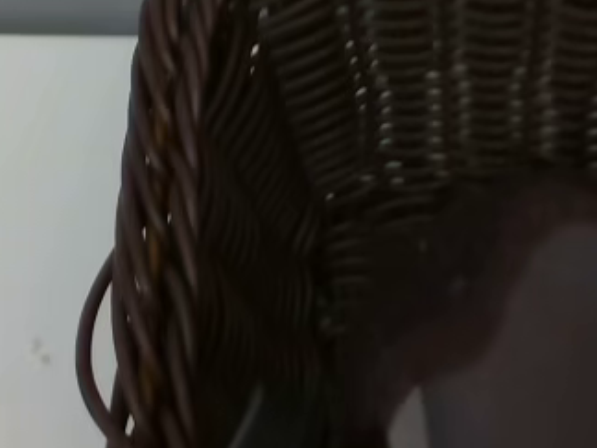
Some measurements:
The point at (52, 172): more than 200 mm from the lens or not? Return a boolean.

True

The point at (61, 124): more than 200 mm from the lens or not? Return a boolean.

True

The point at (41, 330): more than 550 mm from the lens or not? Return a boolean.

False

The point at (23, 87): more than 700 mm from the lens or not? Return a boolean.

False

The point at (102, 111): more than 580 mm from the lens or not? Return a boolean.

False

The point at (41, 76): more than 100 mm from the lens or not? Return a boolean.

True

